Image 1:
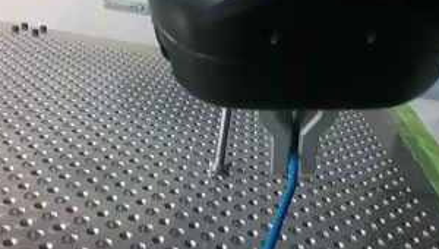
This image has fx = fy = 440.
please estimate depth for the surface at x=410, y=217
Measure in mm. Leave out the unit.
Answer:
342
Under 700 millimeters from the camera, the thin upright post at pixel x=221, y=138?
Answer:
yes
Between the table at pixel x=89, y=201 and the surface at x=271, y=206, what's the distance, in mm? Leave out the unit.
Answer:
129
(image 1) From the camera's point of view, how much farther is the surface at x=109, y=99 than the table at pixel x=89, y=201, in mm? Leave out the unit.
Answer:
188
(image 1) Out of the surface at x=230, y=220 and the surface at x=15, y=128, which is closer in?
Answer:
surface at x=230, y=220
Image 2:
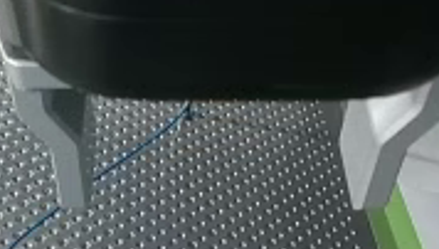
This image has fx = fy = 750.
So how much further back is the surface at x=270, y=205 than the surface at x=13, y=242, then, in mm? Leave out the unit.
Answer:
133
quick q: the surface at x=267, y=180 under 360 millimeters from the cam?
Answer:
no
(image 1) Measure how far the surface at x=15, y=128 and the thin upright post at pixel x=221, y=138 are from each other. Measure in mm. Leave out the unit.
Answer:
183
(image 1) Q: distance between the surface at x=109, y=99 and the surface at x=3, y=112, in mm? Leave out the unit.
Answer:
105
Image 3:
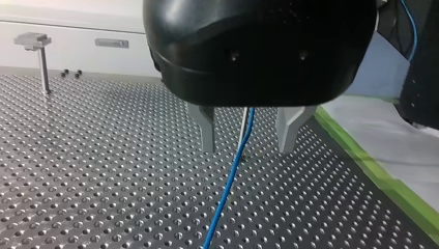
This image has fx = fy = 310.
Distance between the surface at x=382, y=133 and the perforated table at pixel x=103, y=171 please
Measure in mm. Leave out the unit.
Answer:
570
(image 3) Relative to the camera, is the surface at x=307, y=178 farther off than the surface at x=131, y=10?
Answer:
no
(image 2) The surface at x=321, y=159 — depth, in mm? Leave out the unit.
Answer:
851
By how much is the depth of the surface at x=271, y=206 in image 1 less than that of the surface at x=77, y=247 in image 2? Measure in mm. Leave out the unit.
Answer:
318
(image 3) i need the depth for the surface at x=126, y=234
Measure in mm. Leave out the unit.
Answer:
316
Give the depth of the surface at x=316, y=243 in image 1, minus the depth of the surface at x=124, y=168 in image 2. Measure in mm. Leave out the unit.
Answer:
-453
